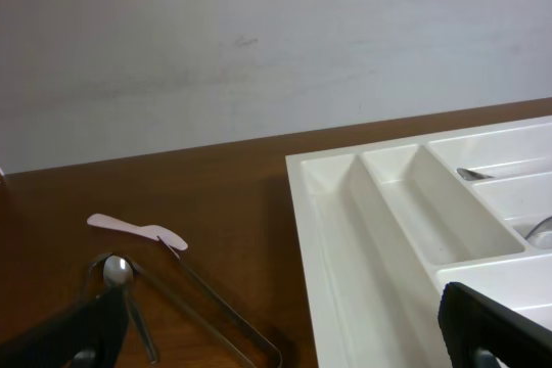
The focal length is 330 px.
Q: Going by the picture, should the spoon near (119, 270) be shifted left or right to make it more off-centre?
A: Left.
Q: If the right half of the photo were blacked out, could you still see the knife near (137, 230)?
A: Yes.
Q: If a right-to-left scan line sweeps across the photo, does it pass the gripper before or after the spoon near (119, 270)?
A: Before.
